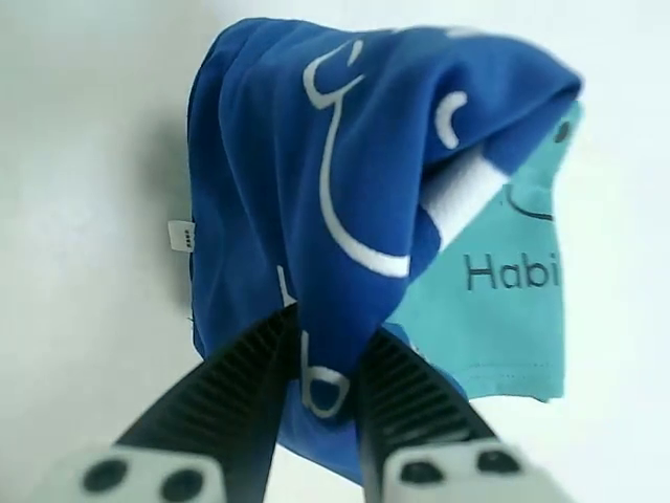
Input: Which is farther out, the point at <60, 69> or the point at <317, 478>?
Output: point at <317, 478>
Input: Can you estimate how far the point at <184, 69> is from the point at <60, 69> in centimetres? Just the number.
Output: 6
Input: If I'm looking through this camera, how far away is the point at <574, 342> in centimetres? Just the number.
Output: 30
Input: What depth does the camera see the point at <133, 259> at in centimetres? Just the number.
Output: 25
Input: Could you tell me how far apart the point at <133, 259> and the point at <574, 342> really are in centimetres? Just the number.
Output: 27
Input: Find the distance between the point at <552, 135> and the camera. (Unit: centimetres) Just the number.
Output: 23
